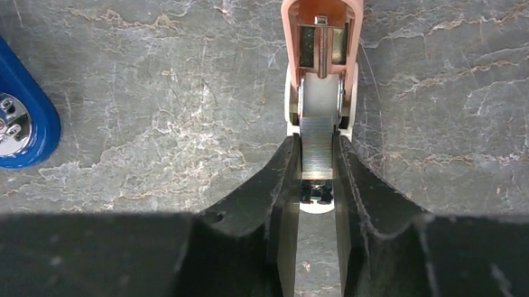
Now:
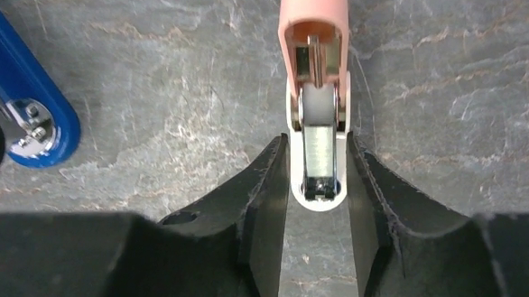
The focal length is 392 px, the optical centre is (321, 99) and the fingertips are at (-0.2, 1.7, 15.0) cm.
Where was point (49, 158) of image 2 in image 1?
[26, 157]
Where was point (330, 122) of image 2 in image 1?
[333, 117]
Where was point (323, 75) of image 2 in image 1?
[328, 64]
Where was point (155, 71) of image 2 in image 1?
[141, 62]
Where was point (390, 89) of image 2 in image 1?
[399, 82]
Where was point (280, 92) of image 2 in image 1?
[278, 85]
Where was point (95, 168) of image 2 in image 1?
[77, 168]
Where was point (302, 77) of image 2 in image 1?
[304, 66]
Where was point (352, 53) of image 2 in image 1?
[357, 42]
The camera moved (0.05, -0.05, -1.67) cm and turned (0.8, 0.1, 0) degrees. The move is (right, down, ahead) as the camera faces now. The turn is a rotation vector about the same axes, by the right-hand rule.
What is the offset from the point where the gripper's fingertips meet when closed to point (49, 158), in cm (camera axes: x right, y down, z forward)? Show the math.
In image 1: (26, 157)
Lens distortion: small
With the camera's turn undone = (26, 157) rotated by (-0.8, -0.1, 0) degrees = (24, 163)
Parallax in x = 24 - 49 = -25 px
Pixels from centre = 24 - 321 = -297 px
Depth = (focal length · move right - pixels from centre · move ahead) / parallax = (392 · 0.05 - (-297) · (-1.67)) / (-25) = (19.6 - 495.99) / (-25) = -476.39 / (-25) = 19.1 cm
Right of the camera ≈ -13.5 cm
Down from the camera ≈ 2.9 cm
Offset = (right, down, depth) - fingertips = (-13.5, 2.9, 19.1) - (-0.2, 1.7, 15.0) = (-13.3, 1.2, 4.1) cm
Is that point where the fingertips would close? no
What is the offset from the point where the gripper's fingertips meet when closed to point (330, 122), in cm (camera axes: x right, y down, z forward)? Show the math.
In image 1: (333, 117)
Lens distortion: small
With the camera's turn undone = (333, 117) rotated by (-0.8, -0.1, 0) degrees = (332, 122)
Parallax in x = 332 - 330 = 2 px, too small to triangulate
Estimated depth ≈ 15.2 cm
Right of the camera = (x - centre x) · depth / focal length = (330 - 321) · 15.2 / 392 = 0.3 cm
Down from the camera = (y - centre y) · depth / focal length = (122 - 99) · 15.2 / 392 = 0.9 cm
Offset = (right, down, depth) - fingertips = (0.3, 0.9, 15.2) - (-0.2, 1.7, 15.0) = (0.5, -0.8, 0.2) cm
Is that point where the fingertips would close? maybe
